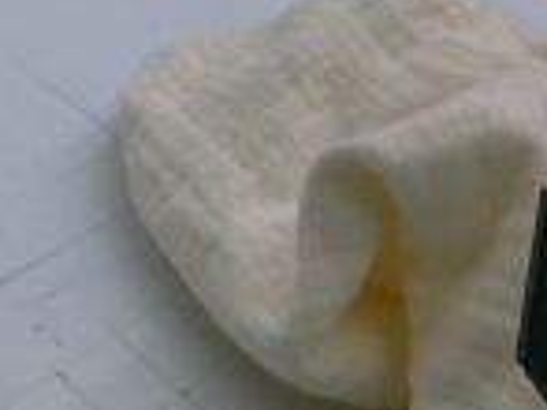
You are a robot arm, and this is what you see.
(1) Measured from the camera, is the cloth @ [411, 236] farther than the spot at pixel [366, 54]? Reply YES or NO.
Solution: NO
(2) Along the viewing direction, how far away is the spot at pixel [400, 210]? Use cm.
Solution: ~16.8 cm
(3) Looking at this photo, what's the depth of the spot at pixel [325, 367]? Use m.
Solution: ~0.183 m
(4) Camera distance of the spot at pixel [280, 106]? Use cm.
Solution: ~22.3 cm
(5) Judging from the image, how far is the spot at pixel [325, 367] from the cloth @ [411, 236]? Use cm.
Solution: ~3.6 cm
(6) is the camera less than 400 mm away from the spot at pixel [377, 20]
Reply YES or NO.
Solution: YES
